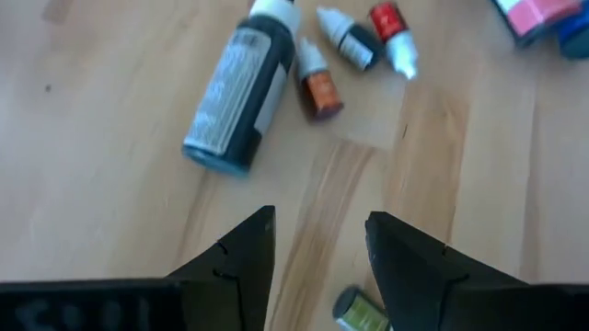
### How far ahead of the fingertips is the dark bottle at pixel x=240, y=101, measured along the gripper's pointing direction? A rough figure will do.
2in

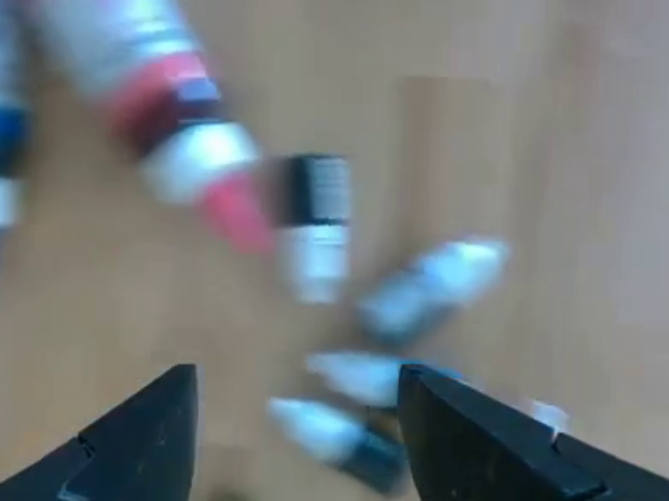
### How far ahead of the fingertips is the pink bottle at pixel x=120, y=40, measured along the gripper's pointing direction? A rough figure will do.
3in

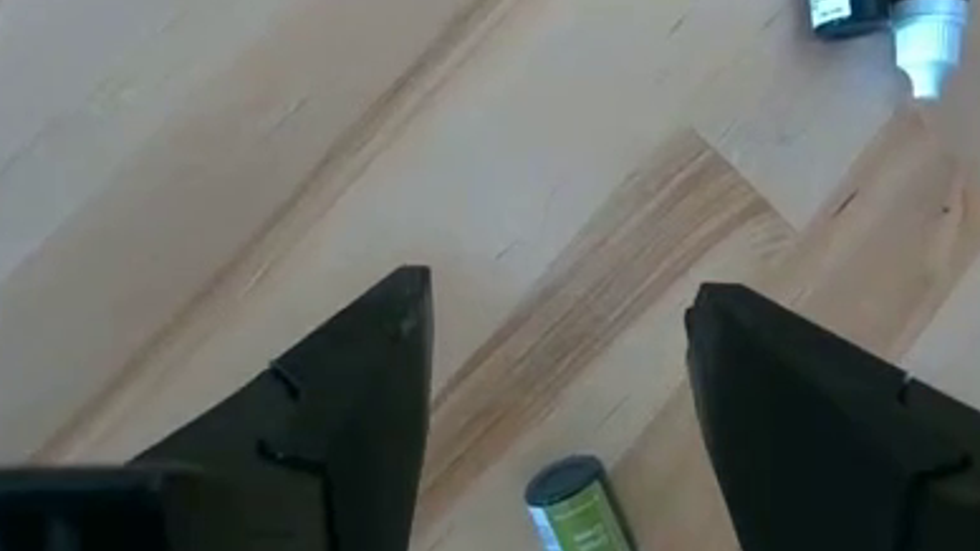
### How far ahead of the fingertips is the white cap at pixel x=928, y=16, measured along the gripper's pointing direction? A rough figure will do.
5in

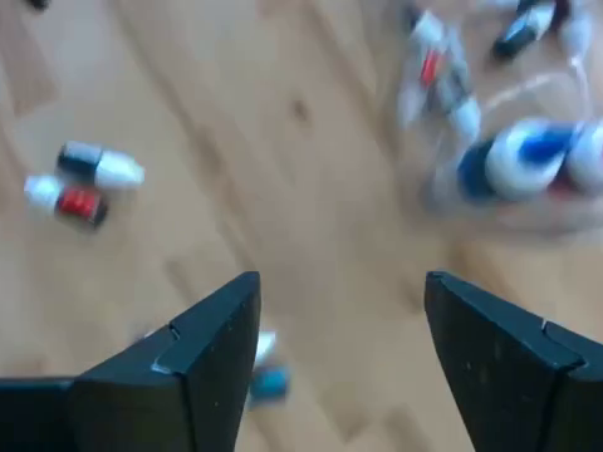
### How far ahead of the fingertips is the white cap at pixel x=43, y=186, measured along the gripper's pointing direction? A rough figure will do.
6in

